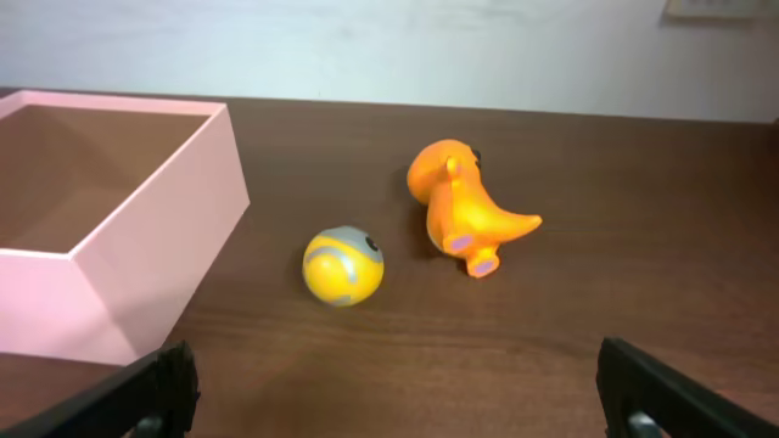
Input: To avoid crossing, the arm entering from the image's left edge should take which object, the orange dinosaur near <469, 224> or the yellow ball near <342, 257>?
Output: the yellow ball
Input: In the image, which direction should the yellow ball near <342, 257> be nudged to increase its distance from the orange dinosaur near <469, 224>, left or right?
Output: left
